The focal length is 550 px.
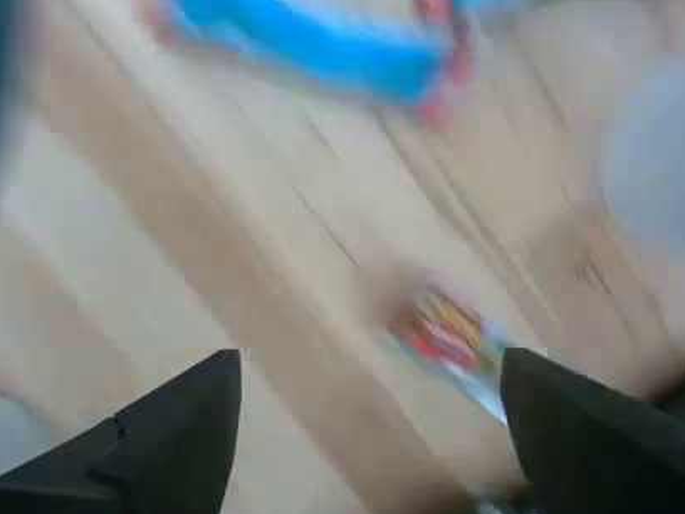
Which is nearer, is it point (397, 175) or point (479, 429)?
point (397, 175)

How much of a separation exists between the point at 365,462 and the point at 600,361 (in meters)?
0.130

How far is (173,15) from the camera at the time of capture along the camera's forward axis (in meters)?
0.216

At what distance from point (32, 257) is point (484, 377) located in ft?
0.685

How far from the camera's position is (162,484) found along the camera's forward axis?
65mm

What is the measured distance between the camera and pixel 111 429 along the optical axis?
69mm

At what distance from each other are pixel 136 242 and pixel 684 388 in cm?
28.3

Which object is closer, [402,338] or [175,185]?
[175,185]

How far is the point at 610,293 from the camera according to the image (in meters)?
0.274

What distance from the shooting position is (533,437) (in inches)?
3.68

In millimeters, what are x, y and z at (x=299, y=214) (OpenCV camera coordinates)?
(-20, -19, 247)

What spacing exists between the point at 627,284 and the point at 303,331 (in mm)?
163

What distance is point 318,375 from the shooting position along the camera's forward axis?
10.20 inches

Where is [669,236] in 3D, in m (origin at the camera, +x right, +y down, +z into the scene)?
(0.140, -0.009, 0.239)

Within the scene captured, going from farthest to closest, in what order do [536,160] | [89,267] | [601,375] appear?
[601,375] > [536,160] > [89,267]

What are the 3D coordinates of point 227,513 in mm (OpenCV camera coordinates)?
(-57, 127, 263)

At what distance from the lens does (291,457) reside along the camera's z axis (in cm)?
26.3

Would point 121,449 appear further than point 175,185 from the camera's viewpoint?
No

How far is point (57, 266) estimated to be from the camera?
236 millimetres

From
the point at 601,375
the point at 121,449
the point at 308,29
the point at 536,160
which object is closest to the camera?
the point at 121,449

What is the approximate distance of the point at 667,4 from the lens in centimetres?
25.7

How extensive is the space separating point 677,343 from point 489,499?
126 millimetres

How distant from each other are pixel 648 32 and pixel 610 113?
0.039 metres
